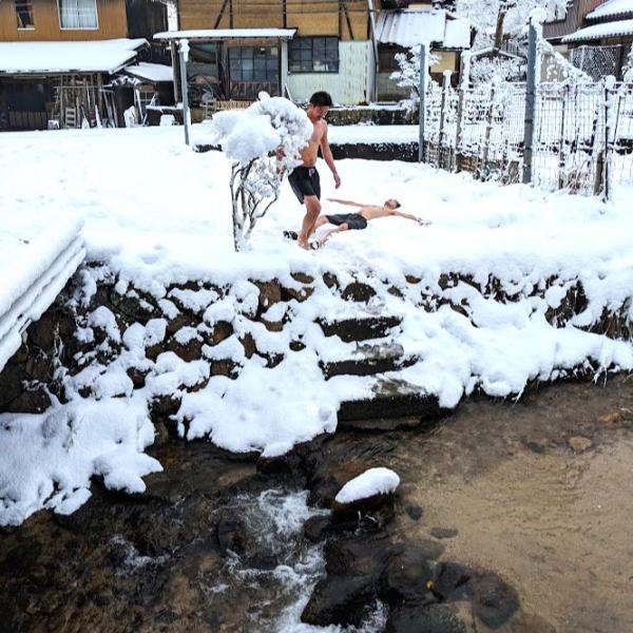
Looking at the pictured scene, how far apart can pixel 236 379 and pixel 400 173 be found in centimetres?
721

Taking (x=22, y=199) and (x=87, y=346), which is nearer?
(x=87, y=346)

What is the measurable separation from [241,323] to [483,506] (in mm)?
2716

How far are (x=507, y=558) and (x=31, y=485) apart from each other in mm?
3508

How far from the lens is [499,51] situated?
1003 inches

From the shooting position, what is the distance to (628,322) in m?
6.33

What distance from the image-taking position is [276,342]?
5738 millimetres

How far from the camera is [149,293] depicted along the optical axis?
5633 mm

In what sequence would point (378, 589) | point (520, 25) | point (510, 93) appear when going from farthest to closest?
point (520, 25), point (510, 93), point (378, 589)

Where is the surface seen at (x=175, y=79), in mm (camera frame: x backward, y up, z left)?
(-22328, 8874, 5277)

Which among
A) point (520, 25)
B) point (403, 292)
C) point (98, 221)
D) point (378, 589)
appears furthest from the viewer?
point (520, 25)

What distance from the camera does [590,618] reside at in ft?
11.4

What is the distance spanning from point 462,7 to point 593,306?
2930cm

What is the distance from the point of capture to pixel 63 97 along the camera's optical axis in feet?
76.8

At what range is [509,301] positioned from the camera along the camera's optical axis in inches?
251

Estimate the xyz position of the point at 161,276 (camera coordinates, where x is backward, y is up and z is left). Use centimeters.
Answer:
(-566, 38, 147)

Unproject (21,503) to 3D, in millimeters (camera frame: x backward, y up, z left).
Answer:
(-4418, -1388, 2186)

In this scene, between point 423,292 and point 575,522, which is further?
point 423,292

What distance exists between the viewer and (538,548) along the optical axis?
4.01 m

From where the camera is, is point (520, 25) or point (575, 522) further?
point (520, 25)

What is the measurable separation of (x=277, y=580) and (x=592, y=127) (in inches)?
287

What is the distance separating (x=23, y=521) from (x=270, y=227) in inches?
171

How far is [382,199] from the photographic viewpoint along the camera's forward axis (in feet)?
30.8
